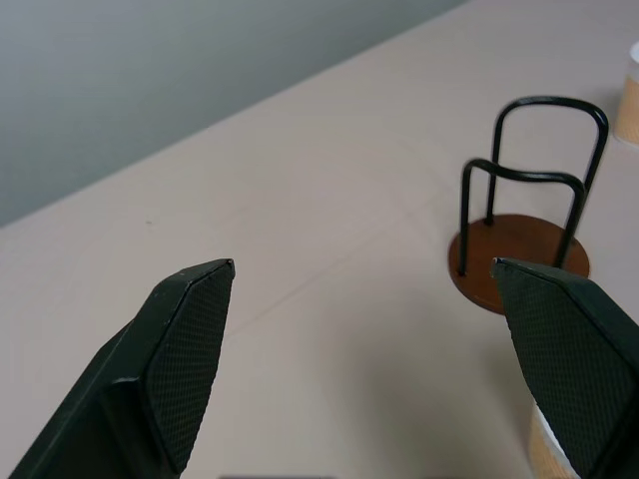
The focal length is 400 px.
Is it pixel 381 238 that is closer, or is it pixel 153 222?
pixel 381 238

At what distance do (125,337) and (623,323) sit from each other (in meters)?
0.085

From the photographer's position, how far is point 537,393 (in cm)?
8.3

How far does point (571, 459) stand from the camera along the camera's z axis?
2.82 inches

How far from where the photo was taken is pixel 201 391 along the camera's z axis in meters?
0.079

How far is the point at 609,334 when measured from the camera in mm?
64

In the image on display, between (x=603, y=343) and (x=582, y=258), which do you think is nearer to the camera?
(x=603, y=343)

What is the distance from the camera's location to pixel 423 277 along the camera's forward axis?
0.329 m

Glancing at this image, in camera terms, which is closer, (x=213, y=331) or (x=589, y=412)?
(x=589, y=412)

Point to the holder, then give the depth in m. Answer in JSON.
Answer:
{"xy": [517, 234], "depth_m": 0.327}

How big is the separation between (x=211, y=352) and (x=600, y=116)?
0.270 meters

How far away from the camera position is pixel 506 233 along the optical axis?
0.331 metres

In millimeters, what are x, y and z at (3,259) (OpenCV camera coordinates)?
(-413, 25, 508)

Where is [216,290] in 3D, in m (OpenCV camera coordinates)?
(-0.024, 0.011, 0.090)

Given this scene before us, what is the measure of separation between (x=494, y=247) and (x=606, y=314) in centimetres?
27.0

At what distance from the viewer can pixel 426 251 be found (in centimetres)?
34.5

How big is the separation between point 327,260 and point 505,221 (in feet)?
0.524

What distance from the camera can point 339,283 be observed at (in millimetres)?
344
